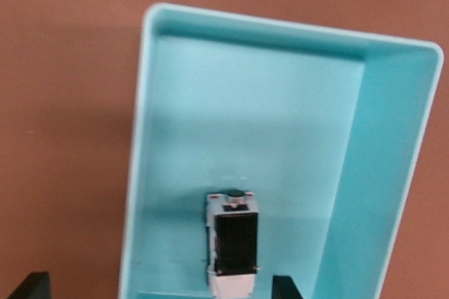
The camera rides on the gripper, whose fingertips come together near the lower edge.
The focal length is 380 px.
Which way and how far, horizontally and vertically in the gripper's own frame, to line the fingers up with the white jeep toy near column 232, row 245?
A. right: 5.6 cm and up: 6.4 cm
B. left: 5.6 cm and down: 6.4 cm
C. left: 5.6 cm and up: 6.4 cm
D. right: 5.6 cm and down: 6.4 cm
D.
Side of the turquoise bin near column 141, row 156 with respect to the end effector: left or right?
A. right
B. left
B.
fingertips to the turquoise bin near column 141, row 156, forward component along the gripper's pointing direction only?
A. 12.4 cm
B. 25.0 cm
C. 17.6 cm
C.
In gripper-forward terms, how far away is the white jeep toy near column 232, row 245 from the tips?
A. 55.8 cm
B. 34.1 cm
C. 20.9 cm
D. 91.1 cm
C.
